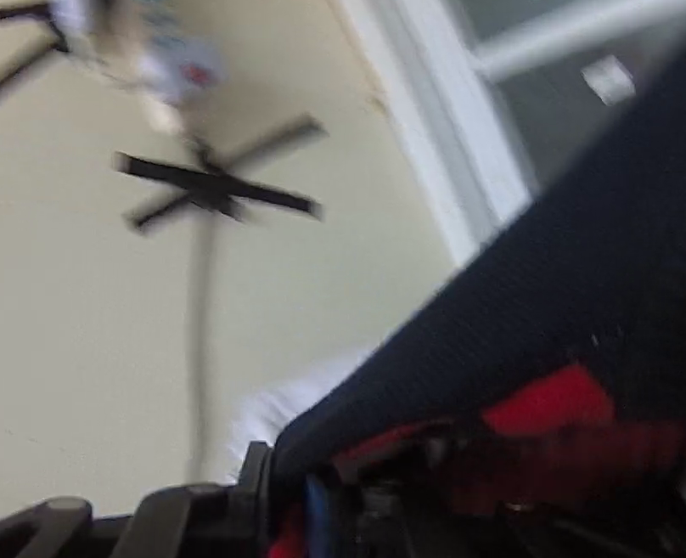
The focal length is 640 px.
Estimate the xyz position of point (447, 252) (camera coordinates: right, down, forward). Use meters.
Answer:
(0.129, -0.033, 0.777)

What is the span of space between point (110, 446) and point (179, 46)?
38.4 cm

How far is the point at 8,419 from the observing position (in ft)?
1.545

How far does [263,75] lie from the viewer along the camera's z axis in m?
0.656

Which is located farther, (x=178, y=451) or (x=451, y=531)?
(x=178, y=451)

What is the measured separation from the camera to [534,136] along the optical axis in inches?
25.66

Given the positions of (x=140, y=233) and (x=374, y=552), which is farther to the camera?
(x=140, y=233)

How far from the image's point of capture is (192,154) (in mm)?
597

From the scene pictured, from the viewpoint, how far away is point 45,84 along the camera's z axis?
51.8cm

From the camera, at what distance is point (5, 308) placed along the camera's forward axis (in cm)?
48.1

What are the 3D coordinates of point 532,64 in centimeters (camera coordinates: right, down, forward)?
(19.6, -21.9, 60.5)

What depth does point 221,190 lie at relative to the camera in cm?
60.8

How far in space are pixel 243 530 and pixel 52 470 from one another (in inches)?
18.40

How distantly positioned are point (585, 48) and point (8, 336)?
58.5cm

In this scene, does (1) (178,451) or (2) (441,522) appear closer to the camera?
(2) (441,522)

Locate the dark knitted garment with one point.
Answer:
(659,253)

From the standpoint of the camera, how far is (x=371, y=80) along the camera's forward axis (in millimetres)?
741

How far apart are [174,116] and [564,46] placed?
0.379 metres
